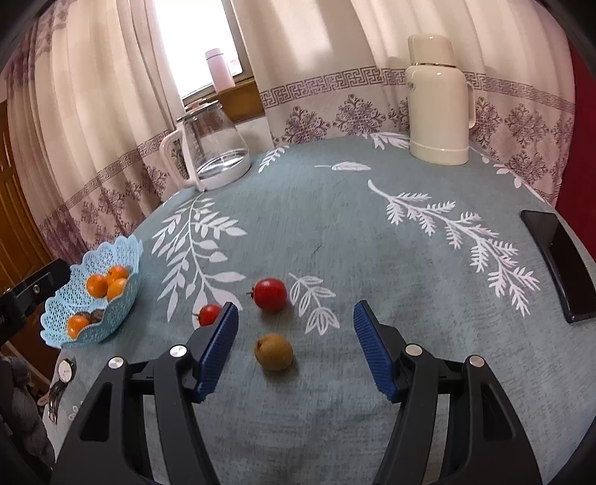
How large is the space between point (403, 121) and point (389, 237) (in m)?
0.52

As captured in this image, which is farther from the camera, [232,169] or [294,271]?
[232,169]

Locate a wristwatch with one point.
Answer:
(66,370)

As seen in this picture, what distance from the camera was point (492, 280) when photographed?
0.483 ft

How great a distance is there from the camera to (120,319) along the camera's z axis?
0.20 metres

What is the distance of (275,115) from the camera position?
0.54m

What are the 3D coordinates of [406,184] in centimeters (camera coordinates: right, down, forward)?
(16.0, -8.9, 29.5)

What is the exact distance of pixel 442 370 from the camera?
0.06 metres

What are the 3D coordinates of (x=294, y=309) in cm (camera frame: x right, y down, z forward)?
(-0.2, 5.4, 19.1)

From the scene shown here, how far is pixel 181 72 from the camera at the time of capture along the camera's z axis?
631 mm

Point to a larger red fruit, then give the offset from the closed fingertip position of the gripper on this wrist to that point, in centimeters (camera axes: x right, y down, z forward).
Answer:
(270, 294), offset (-2.2, 0.3, 5.5)

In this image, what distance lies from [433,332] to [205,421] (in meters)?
0.18

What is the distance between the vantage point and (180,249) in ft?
1.04

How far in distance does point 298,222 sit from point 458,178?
261 millimetres

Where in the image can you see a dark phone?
[558,261]

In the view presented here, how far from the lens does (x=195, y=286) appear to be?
0.801 feet

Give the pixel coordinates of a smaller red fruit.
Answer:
(209,314)

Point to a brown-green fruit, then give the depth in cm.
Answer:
[273,351], 14.2 cm

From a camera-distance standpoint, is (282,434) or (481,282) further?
(481,282)

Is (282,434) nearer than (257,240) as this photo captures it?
Yes

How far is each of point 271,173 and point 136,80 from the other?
2.013 feet

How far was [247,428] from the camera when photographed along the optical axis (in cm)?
11.5
